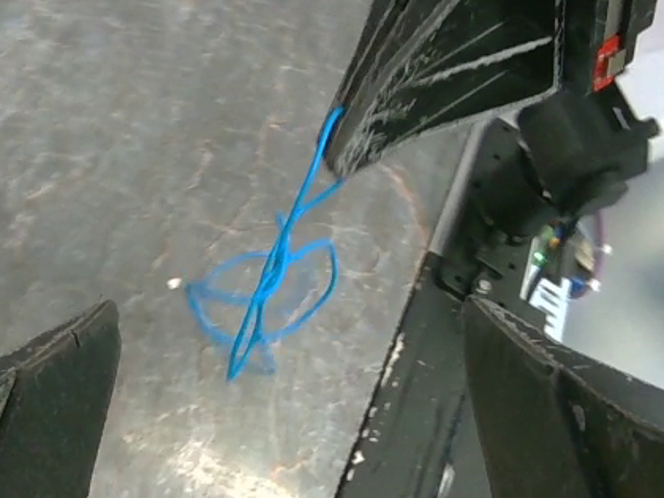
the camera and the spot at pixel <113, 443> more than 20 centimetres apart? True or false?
True.

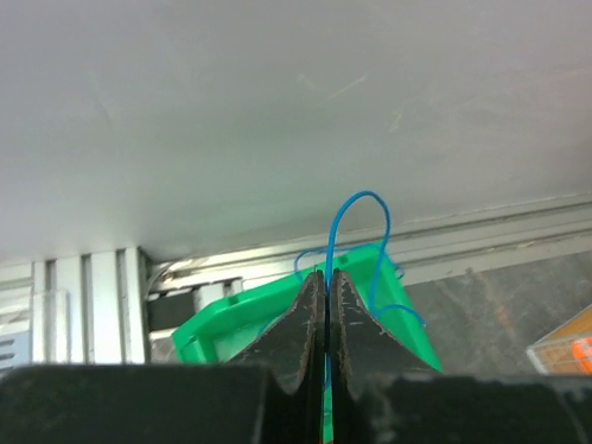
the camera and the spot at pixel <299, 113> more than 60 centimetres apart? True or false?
False.

